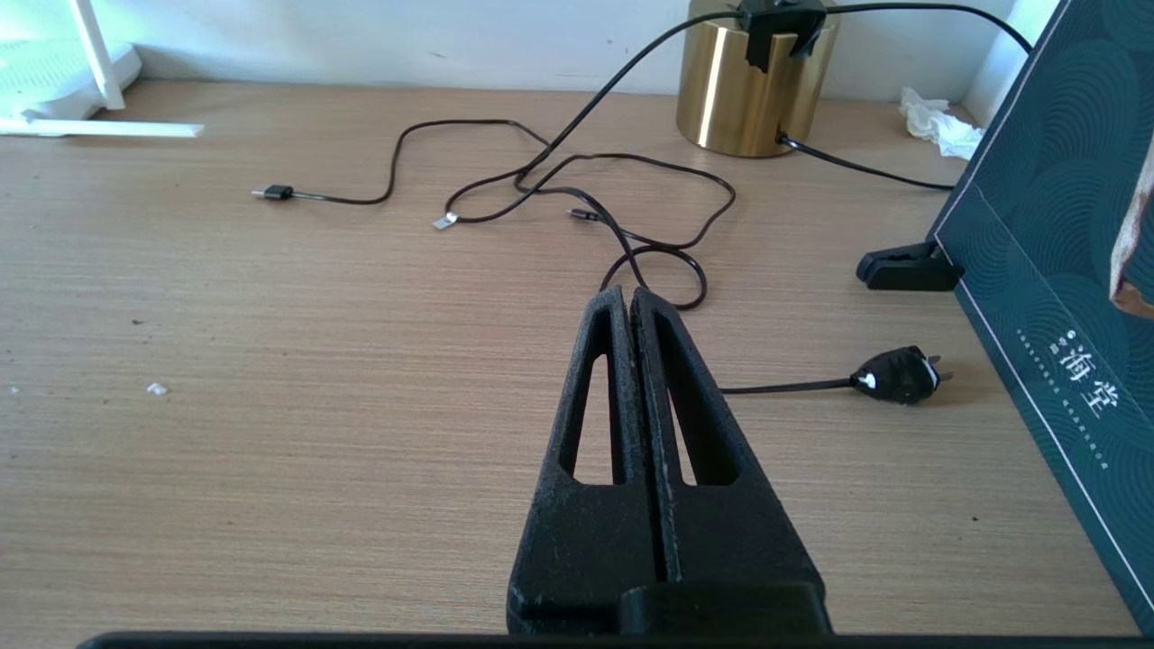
length estimate for the black clip @ (905,269) (cm)	7.4
farther one between the black clip @ (905,269) and the dark green box @ (1064,269)	black clip
required jaw opening for the black clip @ (905,269) (cm)	3.2
d(the dark green box @ (1064,269), the black plug @ (897,375)) (cm)	10.3
